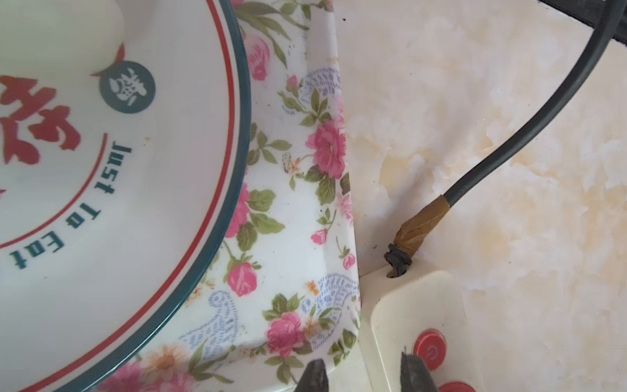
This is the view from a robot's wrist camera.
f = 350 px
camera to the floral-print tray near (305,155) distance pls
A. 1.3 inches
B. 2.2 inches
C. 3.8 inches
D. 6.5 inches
D

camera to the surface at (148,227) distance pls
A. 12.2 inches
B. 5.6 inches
B

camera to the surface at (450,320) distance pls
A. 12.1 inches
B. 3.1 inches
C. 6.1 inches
C

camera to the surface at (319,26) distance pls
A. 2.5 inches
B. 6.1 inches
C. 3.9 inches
B

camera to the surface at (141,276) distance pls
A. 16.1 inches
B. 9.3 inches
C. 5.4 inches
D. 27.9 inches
C

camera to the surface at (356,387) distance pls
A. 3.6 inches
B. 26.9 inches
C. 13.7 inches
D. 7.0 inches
D

